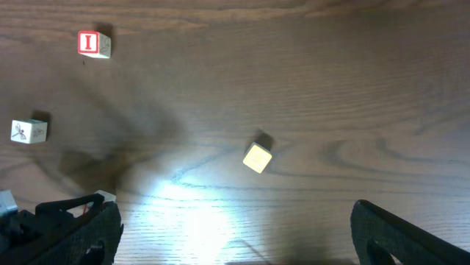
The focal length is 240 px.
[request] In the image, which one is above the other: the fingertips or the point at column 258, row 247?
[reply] the fingertips
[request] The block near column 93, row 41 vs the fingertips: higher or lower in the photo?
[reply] higher
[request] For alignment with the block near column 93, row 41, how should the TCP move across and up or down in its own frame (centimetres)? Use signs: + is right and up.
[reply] [-19.3, 4.9]
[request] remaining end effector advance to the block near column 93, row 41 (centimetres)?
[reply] 27.2
